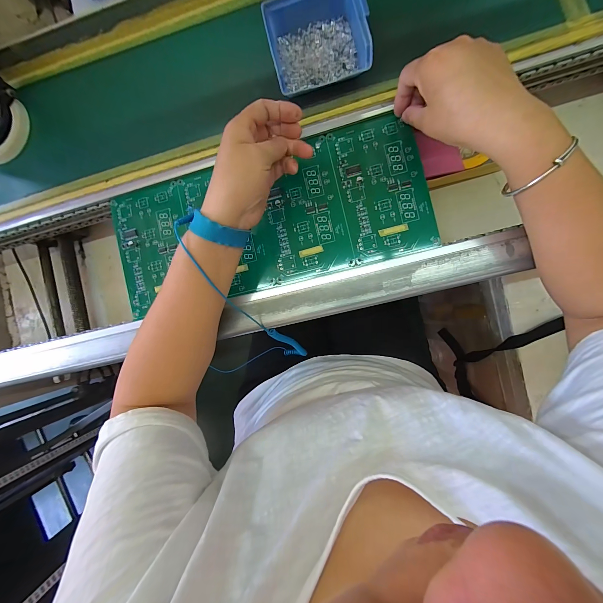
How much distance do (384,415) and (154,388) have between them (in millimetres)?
252

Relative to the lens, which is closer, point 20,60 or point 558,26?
point 558,26

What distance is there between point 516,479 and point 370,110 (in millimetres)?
397

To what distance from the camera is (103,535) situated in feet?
0.63

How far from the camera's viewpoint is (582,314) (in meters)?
0.28

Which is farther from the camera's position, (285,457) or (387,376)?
(387,376)

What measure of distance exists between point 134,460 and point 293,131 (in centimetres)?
35.6

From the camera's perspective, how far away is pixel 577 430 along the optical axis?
22.3cm

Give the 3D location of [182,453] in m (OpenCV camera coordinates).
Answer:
(-0.115, 0.148, 0.263)

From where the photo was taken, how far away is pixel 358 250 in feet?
1.10

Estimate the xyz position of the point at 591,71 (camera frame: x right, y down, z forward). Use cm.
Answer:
(36.9, -29.2, 34.6)

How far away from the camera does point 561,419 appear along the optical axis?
248 mm

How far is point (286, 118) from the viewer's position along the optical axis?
28.9 centimetres

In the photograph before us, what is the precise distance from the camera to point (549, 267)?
27.8cm

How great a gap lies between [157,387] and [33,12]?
817 mm

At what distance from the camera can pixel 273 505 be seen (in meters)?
0.22

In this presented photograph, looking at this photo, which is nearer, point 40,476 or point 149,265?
point 149,265

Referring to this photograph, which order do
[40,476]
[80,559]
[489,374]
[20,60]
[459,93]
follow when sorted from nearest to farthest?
[80,559]
[459,93]
[20,60]
[489,374]
[40,476]

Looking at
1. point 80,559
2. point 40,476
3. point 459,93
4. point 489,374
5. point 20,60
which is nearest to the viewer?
point 80,559

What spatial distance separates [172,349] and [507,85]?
0.40m

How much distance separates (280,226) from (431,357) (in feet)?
2.93

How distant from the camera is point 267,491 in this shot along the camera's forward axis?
230 millimetres

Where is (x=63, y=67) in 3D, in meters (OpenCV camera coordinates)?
(-0.340, -0.334, 0.388)
